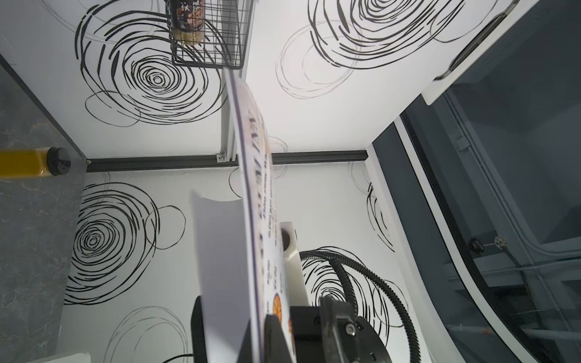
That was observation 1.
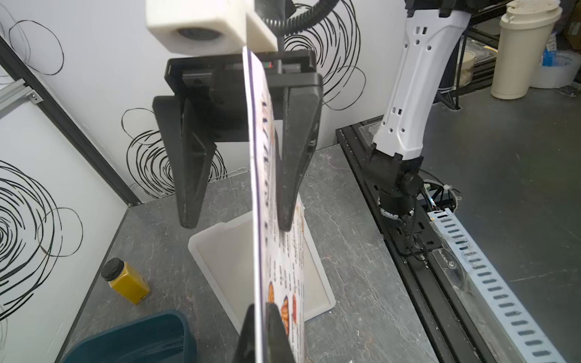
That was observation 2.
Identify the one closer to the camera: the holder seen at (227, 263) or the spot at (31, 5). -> the holder seen at (227, 263)
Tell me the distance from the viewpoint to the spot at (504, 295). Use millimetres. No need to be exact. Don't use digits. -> four hundred sixteen millimetres
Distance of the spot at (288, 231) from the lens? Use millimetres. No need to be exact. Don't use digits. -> one hundred fifty-four millimetres
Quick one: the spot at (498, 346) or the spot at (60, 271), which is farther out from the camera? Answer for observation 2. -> the spot at (60, 271)
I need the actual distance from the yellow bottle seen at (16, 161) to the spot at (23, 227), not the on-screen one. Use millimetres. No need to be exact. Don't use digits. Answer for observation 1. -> one hundred fifty-five millimetres
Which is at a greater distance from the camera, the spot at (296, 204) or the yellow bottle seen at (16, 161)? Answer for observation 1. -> the spot at (296, 204)
